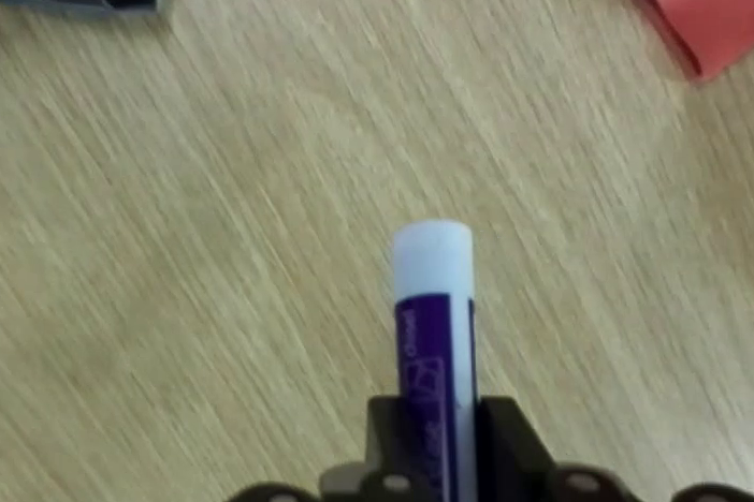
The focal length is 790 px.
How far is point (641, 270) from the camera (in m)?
0.23
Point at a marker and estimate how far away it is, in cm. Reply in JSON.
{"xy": [432, 246], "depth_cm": 16.9}
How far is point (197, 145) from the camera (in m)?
0.22
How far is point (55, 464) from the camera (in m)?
0.23
